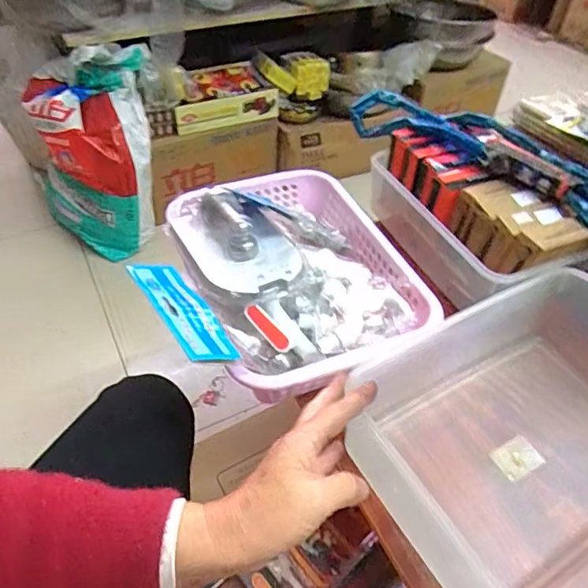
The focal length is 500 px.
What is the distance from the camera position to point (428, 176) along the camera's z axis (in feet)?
2.060

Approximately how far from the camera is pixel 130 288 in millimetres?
1332

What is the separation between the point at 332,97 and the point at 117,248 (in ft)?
2.505

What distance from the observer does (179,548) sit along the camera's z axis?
0.298 meters

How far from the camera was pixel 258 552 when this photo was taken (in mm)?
300

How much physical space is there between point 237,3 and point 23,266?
911 millimetres

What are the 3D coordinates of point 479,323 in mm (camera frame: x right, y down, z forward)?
(184, 29, 497)

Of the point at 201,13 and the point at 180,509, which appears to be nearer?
the point at 180,509

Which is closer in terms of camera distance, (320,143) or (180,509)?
(180,509)

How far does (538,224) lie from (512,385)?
0.583 feet

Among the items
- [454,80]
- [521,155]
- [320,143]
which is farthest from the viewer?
[454,80]

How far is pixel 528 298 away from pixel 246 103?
42.47 inches

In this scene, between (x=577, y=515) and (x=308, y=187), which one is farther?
(x=308, y=187)

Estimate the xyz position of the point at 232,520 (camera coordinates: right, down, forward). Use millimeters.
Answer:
(-38, 138, 304)

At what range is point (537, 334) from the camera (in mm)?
566

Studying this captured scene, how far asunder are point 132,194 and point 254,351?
2.693ft

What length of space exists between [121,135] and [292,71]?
55.6cm

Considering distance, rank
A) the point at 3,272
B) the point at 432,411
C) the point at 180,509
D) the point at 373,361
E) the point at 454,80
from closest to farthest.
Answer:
the point at 180,509 < the point at 373,361 < the point at 432,411 < the point at 3,272 < the point at 454,80

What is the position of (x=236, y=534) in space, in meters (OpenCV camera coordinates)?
(-0.035, 0.145, 0.300)

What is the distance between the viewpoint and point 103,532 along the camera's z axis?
0.306m

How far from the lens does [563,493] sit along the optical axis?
451 millimetres

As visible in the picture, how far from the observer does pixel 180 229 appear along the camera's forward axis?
0.559 metres

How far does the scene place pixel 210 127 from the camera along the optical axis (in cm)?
135.4
